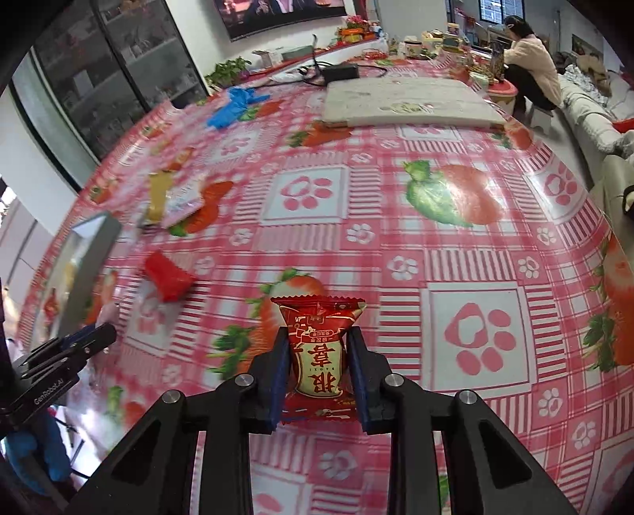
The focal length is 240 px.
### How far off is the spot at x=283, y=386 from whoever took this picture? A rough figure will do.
Maybe 88 mm.

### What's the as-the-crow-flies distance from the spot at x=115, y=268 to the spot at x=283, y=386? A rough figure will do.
Straight line: 284 mm.

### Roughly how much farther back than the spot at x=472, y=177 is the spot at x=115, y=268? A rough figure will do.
50 mm behind.

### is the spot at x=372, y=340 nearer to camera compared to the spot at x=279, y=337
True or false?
false

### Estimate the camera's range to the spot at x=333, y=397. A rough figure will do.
Estimated at 98 mm.

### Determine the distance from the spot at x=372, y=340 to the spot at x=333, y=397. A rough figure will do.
Straight line: 47 mm.

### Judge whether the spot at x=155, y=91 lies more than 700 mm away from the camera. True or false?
true

